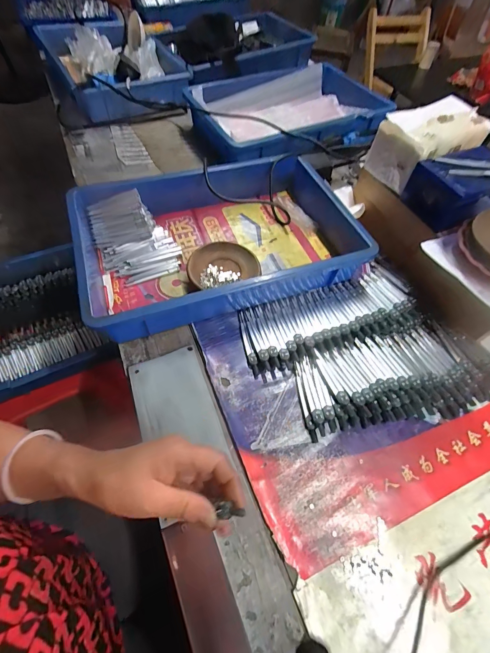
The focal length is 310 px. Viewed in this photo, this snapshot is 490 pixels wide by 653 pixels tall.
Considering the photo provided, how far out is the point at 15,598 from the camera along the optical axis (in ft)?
0.686

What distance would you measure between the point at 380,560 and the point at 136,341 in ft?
1.294

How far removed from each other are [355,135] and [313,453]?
68.7 centimetres

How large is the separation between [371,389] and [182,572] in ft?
0.979

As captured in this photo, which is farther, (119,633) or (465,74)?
(465,74)

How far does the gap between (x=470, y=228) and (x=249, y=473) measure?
0.439m

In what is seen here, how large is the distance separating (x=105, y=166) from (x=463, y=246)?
680mm

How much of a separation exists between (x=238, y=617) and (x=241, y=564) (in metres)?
0.041

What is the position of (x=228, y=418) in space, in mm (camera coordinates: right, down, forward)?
(-21, 119, 395)

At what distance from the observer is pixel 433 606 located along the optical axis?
0.306 metres

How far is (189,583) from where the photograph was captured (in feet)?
1.015

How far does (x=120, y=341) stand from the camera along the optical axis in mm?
429

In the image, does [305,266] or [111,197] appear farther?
[111,197]

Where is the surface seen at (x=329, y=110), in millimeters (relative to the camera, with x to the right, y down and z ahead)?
(227, -580, 822)

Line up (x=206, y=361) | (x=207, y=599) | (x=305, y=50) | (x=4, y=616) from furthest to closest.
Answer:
(x=305, y=50)
(x=206, y=361)
(x=207, y=599)
(x=4, y=616)

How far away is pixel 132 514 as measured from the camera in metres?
0.245

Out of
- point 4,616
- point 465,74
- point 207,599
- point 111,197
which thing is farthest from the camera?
point 465,74

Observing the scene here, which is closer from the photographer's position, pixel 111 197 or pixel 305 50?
pixel 111 197

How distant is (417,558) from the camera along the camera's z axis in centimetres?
32.9

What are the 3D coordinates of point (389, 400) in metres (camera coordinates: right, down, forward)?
(0.190, 0.097, 0.401)

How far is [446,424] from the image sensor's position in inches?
15.98

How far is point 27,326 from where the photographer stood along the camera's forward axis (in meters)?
0.603

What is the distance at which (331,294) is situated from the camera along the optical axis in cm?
50.5
